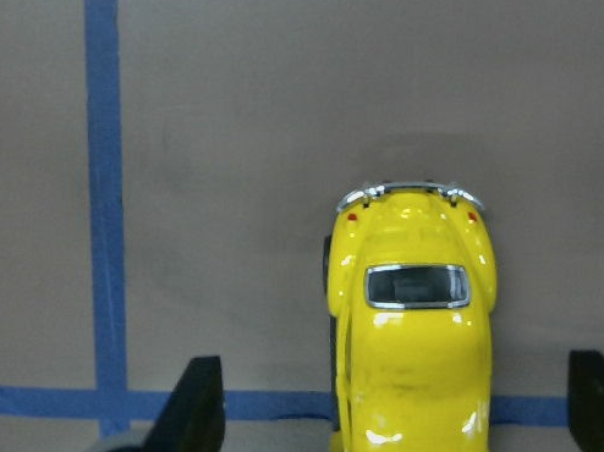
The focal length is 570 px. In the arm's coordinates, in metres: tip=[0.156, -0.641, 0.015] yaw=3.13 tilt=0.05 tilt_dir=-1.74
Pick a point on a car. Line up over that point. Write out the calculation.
Car: at (408, 252)
Where the gripper would land: (391, 365)
Gap right in the picture ~ 0.005 m
Gap up in the picture ~ 0.035 m
Picture right, in the arm's axes = (cos(yaw), sin(yaw)) = (cos(3.13), sin(3.13)) = (-1.000, 0.012)
Picture up, in the arm's axes = (-sin(yaw), cos(yaw)) = (-0.012, -1.000)
Move = gap right * picture right + gap up * picture up = 0.005 * (-1.000, 0.012) + 0.035 * (-0.012, -1.000) = (-0.005, -0.035) m
Goal = tip + move = (0.156, -0.641) + (-0.005, -0.035) = (0.151, -0.676) m
Length of the move = sqrt((-0.005)**2 + (-0.035)**2) = 0.035 m
Lined up to begin with (within 0.02 m)? 0.035 >= 0.02, so no
